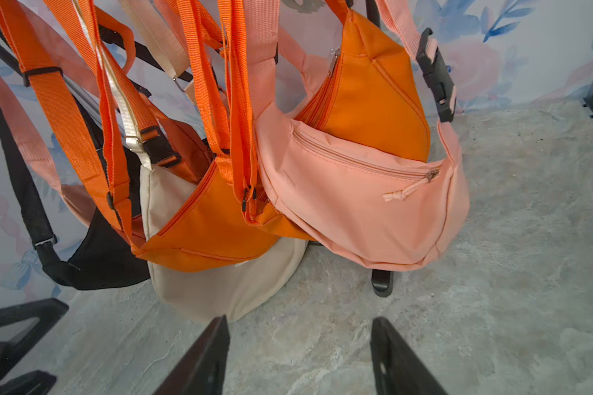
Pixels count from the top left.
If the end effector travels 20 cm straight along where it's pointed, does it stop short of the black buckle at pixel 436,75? no
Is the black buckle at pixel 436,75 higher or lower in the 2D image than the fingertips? higher
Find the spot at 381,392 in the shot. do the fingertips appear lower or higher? higher
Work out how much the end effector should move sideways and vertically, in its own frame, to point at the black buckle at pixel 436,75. right by 10.4 cm, up by 7.0 cm
